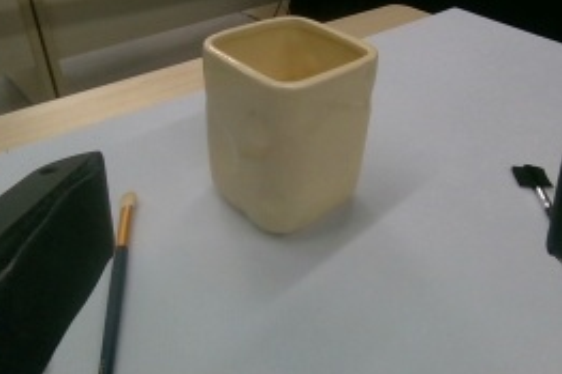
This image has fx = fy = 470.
Not the length, the width: how wide is the cream square cup? Roughly is fine.
10 cm
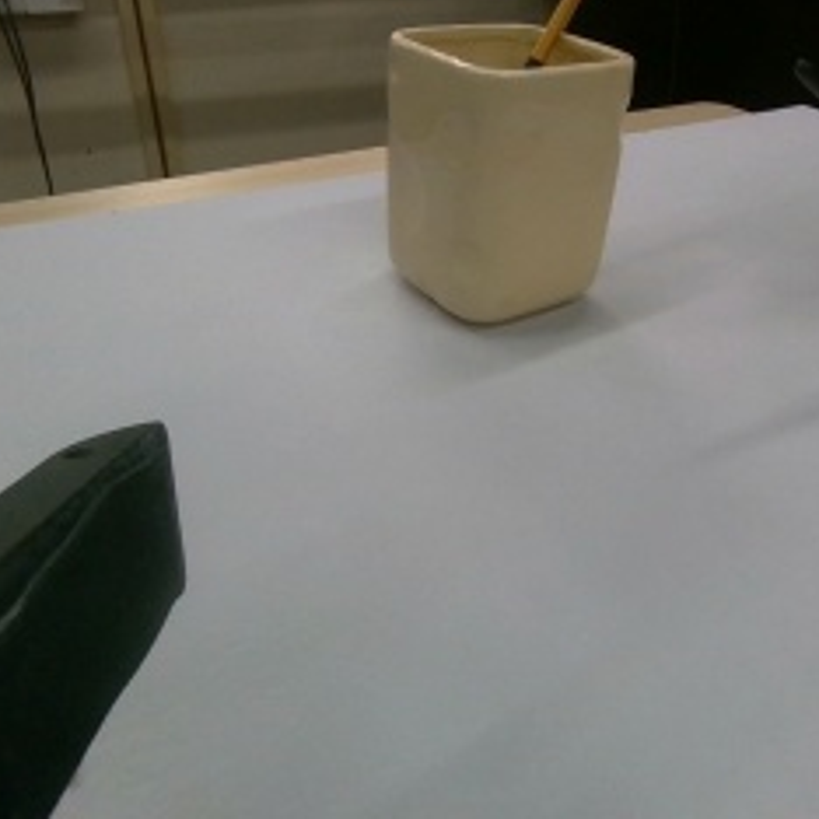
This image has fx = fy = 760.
Not the length, the width: how wide is the cup? Roughly is fine.
10 cm
